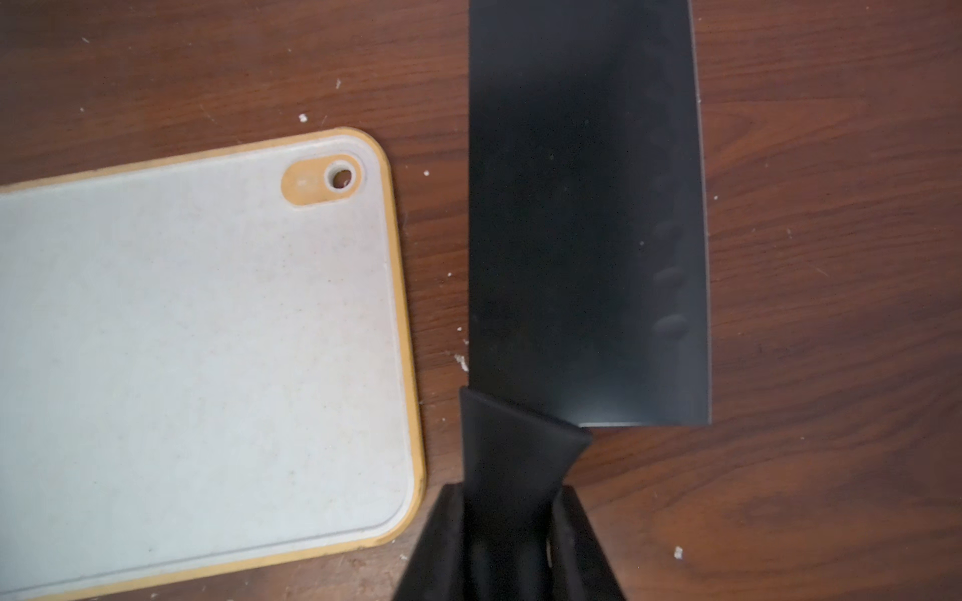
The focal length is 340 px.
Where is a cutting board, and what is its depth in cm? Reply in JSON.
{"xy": [212, 428], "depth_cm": 17.2}
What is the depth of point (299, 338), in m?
0.178
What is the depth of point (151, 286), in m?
0.184
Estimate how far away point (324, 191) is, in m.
0.191
